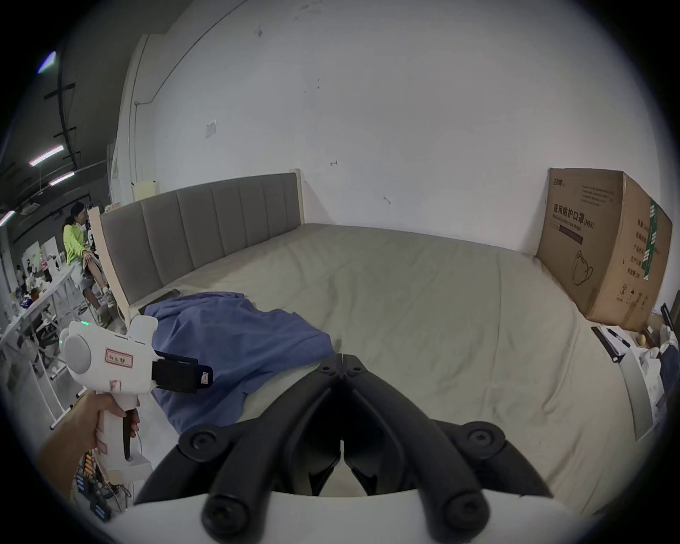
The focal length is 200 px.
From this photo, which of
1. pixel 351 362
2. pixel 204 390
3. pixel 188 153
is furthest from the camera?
pixel 188 153

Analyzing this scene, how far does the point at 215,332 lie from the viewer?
0.359 meters

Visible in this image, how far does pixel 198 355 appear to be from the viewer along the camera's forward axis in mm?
317

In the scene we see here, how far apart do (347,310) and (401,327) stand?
0.433ft

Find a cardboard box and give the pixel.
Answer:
(604, 249)

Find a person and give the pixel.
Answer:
[75,239]

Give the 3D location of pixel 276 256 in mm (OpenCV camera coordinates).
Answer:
(-261, -67, 801)

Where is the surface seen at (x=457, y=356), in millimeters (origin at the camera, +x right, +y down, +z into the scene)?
(221, 157, 318)

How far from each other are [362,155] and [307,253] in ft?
2.269

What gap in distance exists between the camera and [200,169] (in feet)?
5.684

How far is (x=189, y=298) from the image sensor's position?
497mm

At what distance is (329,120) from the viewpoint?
1.015 meters

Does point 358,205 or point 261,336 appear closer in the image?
point 261,336

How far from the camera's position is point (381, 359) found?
33.5 centimetres

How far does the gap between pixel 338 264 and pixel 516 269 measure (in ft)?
2.410

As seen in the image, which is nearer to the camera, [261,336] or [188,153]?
[261,336]

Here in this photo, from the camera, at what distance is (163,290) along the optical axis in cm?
56.7

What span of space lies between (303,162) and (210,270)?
92.5cm

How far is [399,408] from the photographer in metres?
0.060
